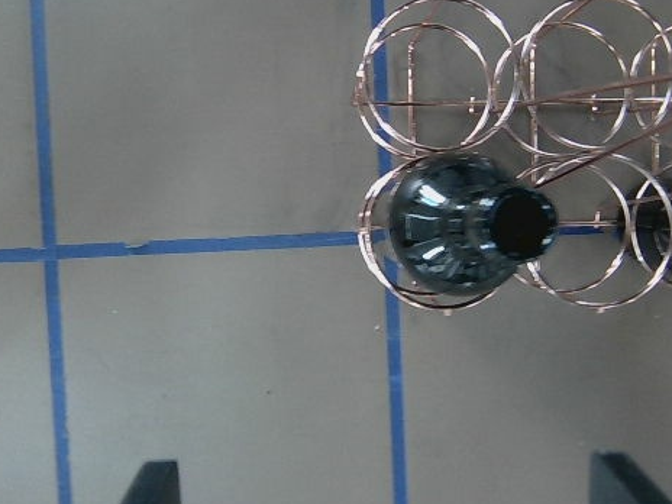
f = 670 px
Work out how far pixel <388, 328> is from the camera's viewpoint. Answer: Around 48.6 centimeters
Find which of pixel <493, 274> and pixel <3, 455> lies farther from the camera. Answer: Pixel <3, 455>
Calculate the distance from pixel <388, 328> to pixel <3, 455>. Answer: Around 29.4 centimeters
